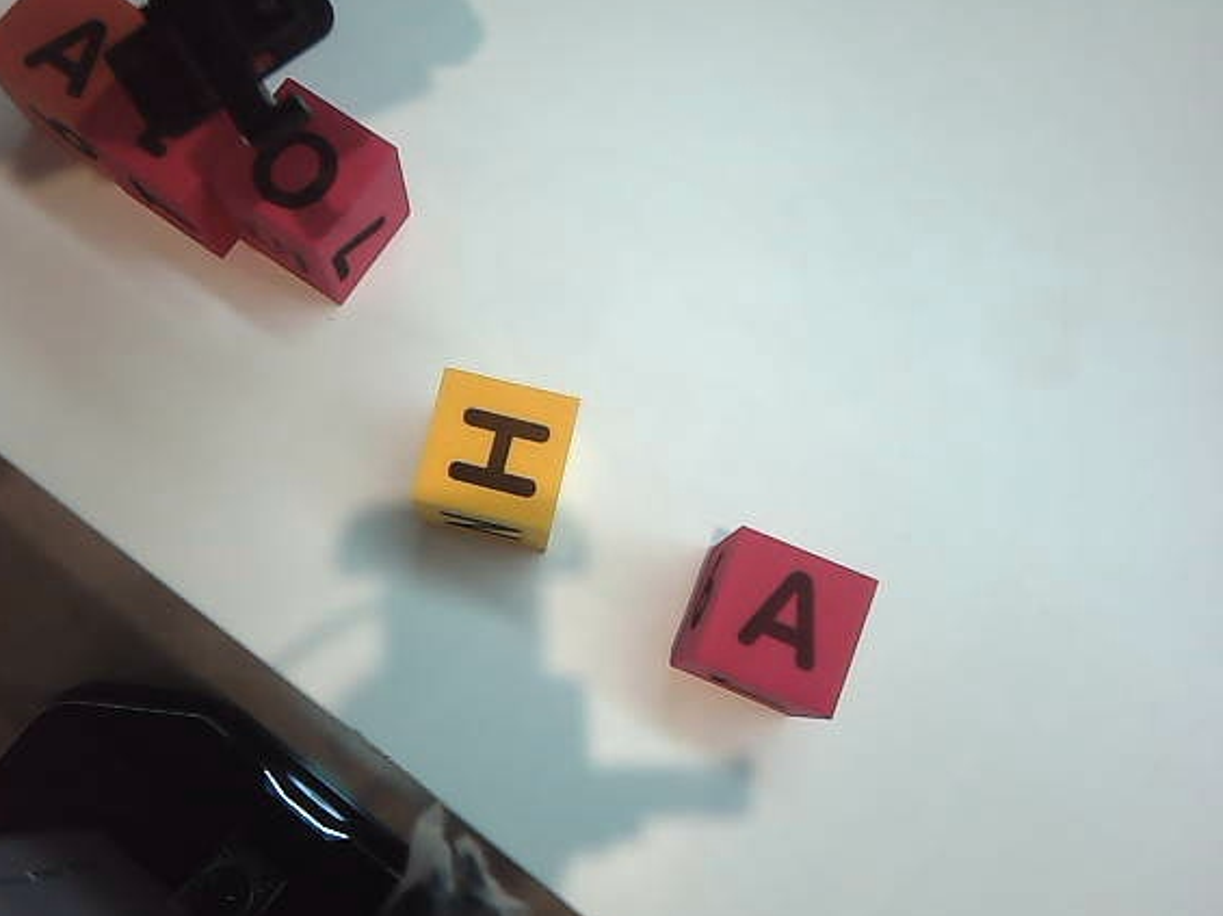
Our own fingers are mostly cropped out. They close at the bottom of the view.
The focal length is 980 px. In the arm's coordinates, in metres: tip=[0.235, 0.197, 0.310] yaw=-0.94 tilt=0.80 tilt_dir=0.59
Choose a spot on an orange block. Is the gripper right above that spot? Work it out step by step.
Orange block: at (46, 50)
Where the gripper would land: (493, 775)
Offset right in the image ≈ -0.178 m
Offset up in the image ≈ 0.265 m
Image right, in the arm's axes = (cos(yaw), sin(yaw)) = (cos(-0.94), sin(-0.94)) = (0.590, -0.808)
Image up, in the arm's axes = (-sin(yaw), cos(yaw)) = (0.808, 0.590)
Move = offset right * image right + offset up * image up = -0.178 * (0.590, -0.808) + 0.265 * (0.808, 0.590) = (0.109, 0.300) m
Target = tip + move = (0.235, 0.197) + (0.109, 0.300) = (0.344, 0.497) m
Length of the move = sqrt(0.109^2 + 0.300^2) = 0.319 m
Lined up (within 0.02 m)? 0.319 >= 0.02, so no
